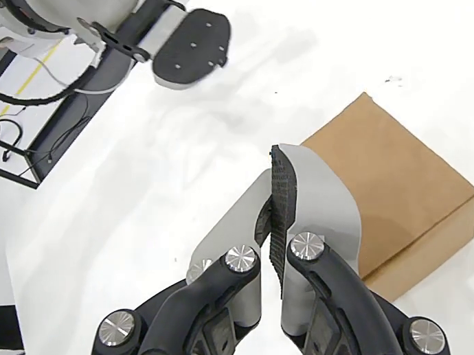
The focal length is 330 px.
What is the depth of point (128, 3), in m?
0.21
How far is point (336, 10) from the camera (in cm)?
33.9
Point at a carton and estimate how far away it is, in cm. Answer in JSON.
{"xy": [411, 178], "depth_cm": 16.8}
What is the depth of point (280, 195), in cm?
11.0
